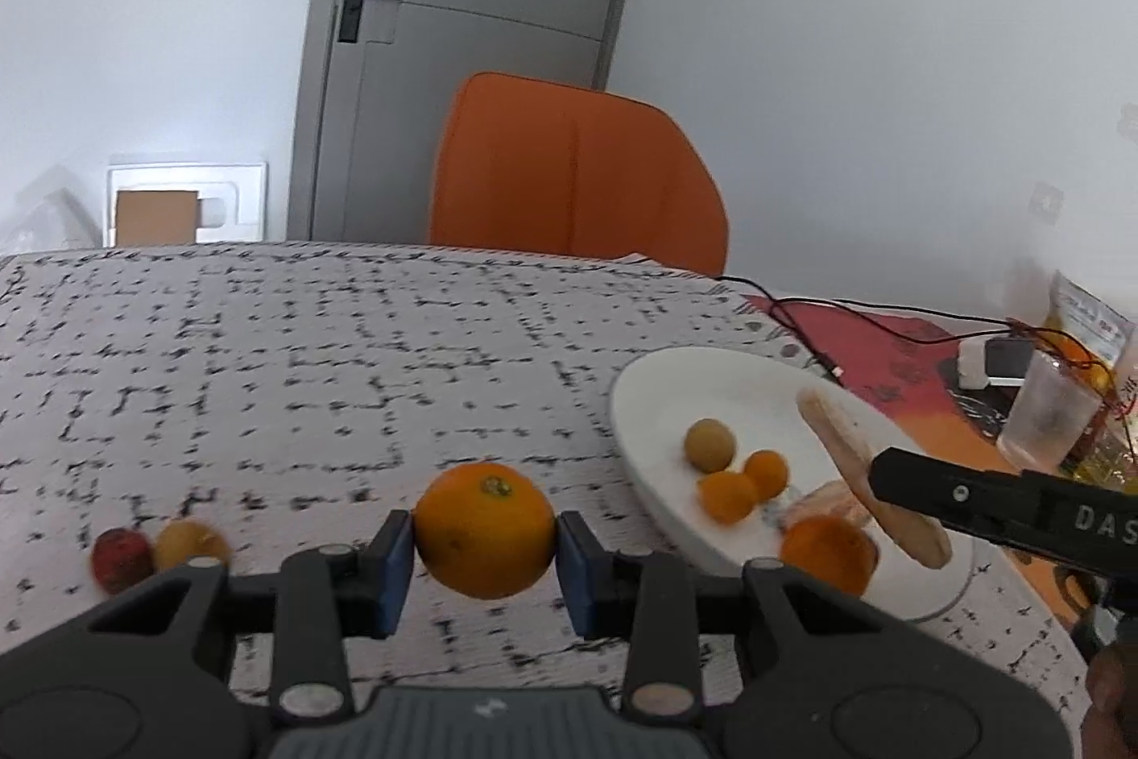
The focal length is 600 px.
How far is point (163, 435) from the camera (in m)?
0.237
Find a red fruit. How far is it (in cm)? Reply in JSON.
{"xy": [120, 555], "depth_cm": 16.6}
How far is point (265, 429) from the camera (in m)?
0.256
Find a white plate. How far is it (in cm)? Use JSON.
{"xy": [675, 387], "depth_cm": 31.3}
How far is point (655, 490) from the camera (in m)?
0.215
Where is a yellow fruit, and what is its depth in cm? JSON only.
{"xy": [482, 522], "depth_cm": 12.5}
